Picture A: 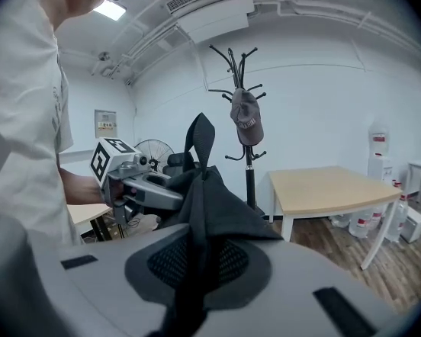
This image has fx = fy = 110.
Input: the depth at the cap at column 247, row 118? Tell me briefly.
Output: Approximately 48.3 cm.
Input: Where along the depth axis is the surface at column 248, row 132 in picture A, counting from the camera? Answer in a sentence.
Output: The camera is 53.4 cm from the surface at column 248, row 132 in picture A.
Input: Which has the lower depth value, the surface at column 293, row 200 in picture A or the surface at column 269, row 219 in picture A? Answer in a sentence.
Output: The closer one is the surface at column 293, row 200 in picture A.
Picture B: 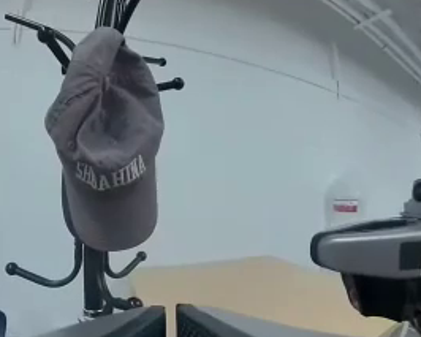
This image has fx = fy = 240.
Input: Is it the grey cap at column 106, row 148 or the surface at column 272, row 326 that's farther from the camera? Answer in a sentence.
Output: I'd go with the grey cap at column 106, row 148.
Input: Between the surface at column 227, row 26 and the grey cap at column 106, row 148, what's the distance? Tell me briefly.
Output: About 182.9 cm.
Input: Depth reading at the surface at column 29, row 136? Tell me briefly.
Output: About 101.8 cm.
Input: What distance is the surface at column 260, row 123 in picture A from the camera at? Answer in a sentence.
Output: I'd estimate 52.3 cm.
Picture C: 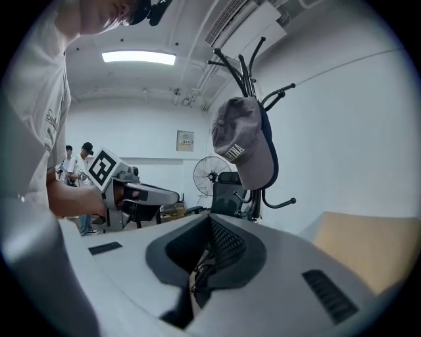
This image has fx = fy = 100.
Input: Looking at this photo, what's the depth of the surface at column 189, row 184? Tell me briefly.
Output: Estimated at 255.6 cm.
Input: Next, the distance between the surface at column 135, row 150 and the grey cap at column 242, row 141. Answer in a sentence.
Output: My estimate is 255.3 cm.
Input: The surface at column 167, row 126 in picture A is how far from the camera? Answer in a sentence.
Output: It's 189.1 cm away.
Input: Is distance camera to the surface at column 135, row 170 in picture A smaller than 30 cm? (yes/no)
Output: Yes.
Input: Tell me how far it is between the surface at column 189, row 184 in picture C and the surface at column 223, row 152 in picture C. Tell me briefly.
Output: About 244.2 cm, straight-line.
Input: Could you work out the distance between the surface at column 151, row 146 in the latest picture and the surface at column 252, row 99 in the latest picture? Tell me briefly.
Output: roughly 247.2 cm
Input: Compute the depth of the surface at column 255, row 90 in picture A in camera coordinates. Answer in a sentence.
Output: I'd estimate 132.1 cm.
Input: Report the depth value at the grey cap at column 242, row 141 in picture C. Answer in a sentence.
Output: The depth is 22.5 cm.
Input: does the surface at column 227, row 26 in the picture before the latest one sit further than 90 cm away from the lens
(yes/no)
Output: Yes.
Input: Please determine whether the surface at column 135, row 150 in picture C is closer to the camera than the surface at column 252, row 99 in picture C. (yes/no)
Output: No.
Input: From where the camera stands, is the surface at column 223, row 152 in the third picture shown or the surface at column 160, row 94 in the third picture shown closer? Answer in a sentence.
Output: It's the surface at column 223, row 152 in the third picture shown.
